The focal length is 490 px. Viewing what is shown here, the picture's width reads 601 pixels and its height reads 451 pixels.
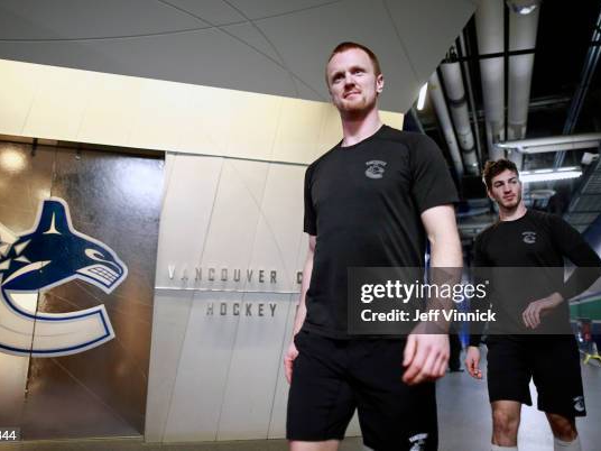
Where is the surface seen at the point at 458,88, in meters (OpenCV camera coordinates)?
(1.81, -1.58, 5.72)

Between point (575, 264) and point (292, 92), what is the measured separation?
7.49ft

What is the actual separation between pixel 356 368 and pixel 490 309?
1.44m

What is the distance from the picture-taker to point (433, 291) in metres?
1.06

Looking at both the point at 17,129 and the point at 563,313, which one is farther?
the point at 17,129

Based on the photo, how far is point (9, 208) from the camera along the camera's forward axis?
3.50 metres

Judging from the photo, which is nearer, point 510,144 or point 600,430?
point 600,430

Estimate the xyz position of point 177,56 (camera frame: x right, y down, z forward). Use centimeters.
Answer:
(-83, -114, 330)

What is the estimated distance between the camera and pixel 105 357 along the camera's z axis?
138 inches

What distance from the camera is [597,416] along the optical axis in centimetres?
467

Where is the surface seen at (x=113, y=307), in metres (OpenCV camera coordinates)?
(-1.36, 0.60, 3.56)

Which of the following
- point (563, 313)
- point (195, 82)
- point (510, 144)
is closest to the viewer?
point (563, 313)

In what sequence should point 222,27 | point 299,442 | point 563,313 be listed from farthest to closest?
1. point 222,27
2. point 563,313
3. point 299,442

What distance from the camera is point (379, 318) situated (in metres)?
1.15

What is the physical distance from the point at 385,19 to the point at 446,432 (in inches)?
121

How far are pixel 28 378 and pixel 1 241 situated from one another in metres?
0.98

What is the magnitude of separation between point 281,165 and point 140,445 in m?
2.26

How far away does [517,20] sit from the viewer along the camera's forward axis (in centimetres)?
447

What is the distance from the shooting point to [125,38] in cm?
312

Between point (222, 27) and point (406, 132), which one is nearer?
point (406, 132)

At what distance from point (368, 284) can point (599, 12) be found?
5585 mm

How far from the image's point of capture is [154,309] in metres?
3.52

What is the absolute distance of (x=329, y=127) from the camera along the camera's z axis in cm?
396
